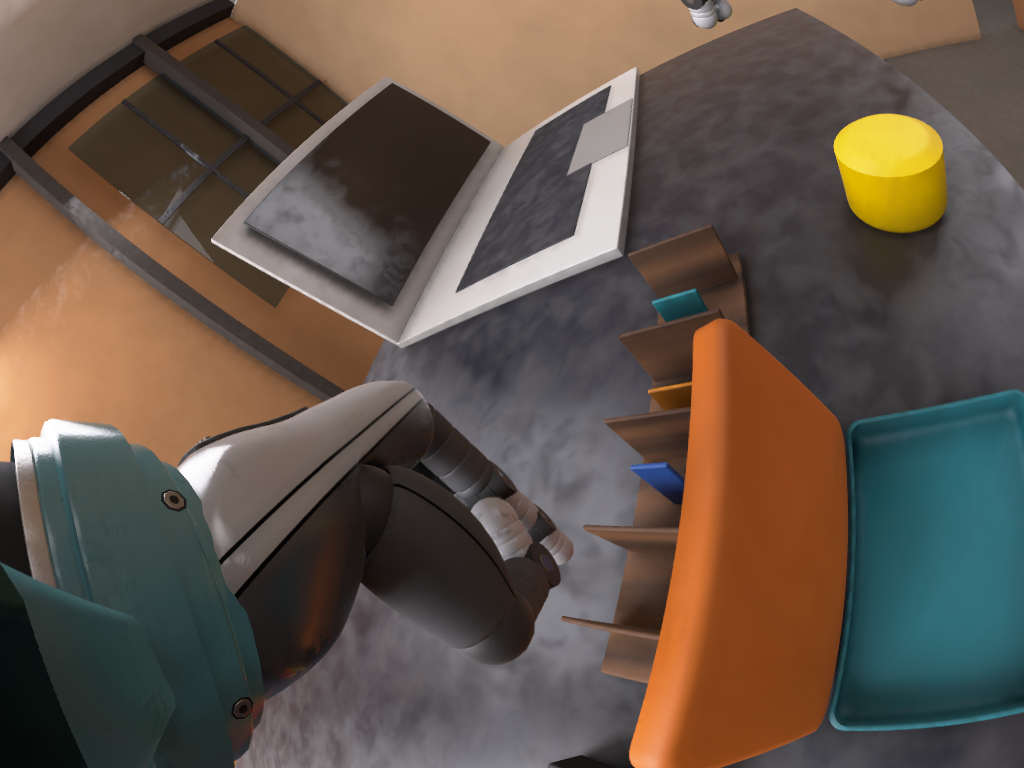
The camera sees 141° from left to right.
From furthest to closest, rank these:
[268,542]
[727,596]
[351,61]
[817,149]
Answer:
[351,61], [817,149], [727,596], [268,542]

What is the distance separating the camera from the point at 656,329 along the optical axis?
0.254 meters

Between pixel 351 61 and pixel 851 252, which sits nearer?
pixel 851 252

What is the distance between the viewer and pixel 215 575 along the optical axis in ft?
0.138

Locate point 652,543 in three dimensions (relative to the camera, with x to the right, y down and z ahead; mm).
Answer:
(77, 87, 208)

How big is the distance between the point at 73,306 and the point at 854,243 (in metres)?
2.382

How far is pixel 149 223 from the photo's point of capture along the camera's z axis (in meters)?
1.374

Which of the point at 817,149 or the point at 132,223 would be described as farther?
the point at 132,223

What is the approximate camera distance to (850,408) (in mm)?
194

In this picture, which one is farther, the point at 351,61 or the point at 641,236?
the point at 351,61

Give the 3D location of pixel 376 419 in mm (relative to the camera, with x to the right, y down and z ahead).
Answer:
(-34, 9, 99)

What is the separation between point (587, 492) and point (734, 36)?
93.2 centimetres

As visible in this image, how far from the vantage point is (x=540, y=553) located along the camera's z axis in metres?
0.129

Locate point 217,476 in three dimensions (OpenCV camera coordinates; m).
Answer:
(-0.047, 0.015, 0.054)

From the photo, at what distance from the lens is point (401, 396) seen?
12.0cm

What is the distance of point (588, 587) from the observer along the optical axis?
0.260m

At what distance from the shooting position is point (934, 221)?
0.178 metres

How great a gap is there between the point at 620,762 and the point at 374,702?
0.273 m

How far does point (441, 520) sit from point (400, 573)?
0.56 inches

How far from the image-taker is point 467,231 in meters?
0.815

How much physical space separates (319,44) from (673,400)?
9.990 ft

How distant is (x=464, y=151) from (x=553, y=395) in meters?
0.831

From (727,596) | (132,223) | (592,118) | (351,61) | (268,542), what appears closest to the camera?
(268,542)
